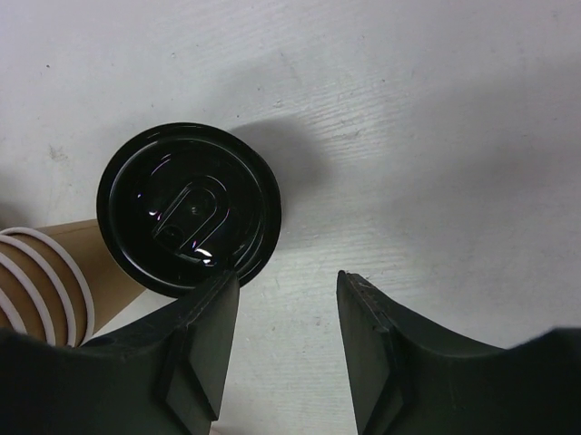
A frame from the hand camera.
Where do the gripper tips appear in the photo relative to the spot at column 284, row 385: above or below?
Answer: above
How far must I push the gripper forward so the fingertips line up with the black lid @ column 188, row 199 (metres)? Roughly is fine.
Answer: 0.05
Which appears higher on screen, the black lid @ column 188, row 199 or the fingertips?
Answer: the black lid @ column 188, row 199
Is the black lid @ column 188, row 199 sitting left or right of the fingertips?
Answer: left
